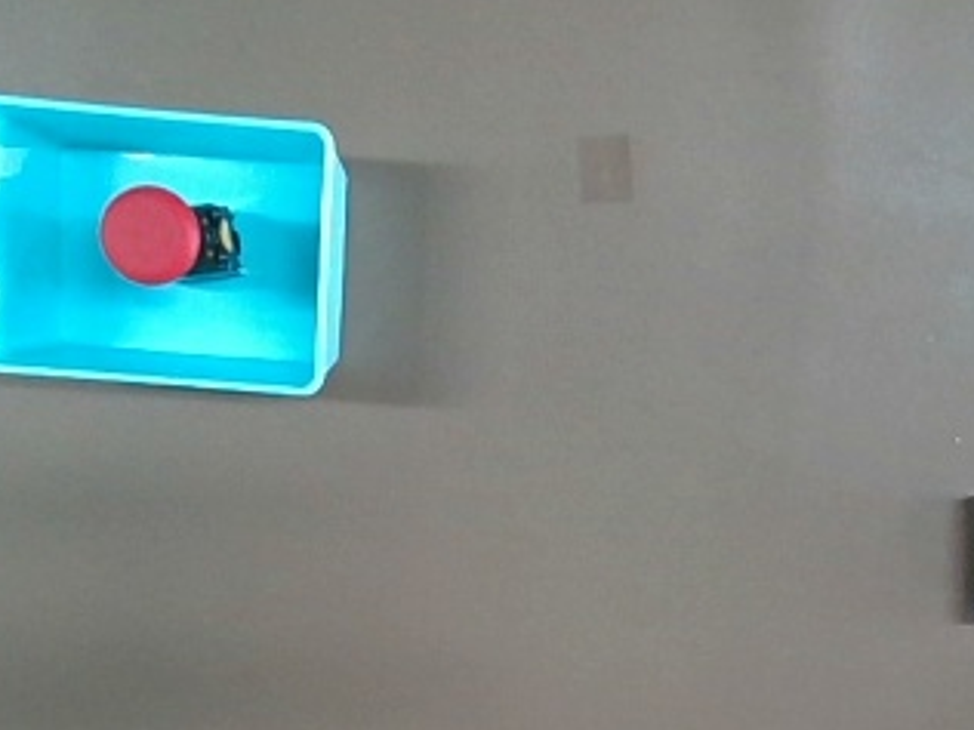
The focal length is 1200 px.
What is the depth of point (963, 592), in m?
0.589
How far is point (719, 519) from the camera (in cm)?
57.7
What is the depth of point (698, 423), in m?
0.568
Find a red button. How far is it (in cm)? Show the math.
Pixel: (149, 229)
Opposite edges: (152, 186), (152, 284)
Apparent size = 284 - 186 = 98 px
Actual size ≈ 3.8 cm
Depth = focal length · actual size / apparent size = 1200 · 3.8 / 98 = 46.5 cm
